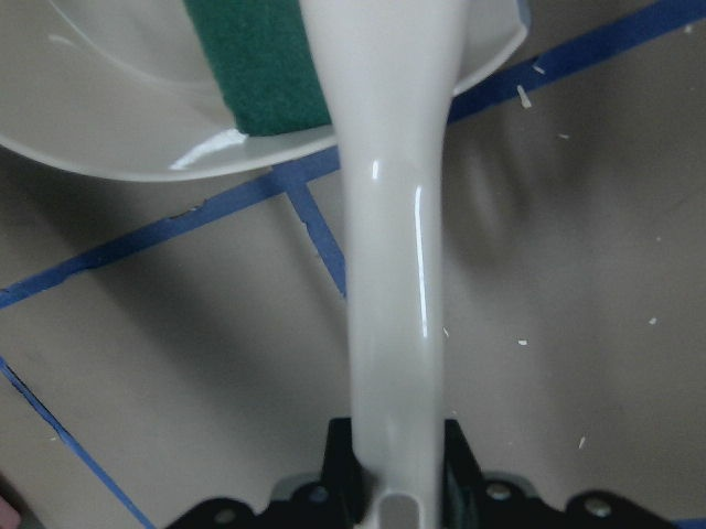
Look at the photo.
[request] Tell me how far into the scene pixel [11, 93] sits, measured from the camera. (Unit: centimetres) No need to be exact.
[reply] 16
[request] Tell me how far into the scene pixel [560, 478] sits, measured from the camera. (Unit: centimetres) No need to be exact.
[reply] 26
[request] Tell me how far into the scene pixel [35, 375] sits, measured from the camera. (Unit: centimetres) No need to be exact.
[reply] 31
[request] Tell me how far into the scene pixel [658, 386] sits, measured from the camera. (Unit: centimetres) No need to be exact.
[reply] 22
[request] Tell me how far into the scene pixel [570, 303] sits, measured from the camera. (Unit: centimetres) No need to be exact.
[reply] 21
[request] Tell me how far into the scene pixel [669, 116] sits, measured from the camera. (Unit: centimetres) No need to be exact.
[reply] 16
